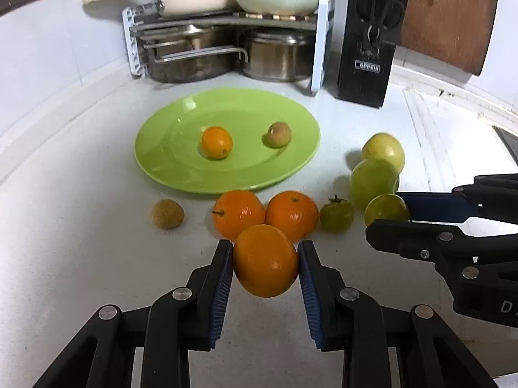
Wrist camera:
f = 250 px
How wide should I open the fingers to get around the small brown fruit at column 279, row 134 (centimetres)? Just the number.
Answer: 2.8
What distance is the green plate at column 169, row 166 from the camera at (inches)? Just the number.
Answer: 9.7
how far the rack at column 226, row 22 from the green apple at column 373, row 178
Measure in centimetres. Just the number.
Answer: 33.4
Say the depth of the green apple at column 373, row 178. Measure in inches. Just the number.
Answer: 7.9
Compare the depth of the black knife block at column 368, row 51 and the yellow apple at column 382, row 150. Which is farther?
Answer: black knife block
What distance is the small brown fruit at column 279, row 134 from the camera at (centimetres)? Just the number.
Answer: 27.3
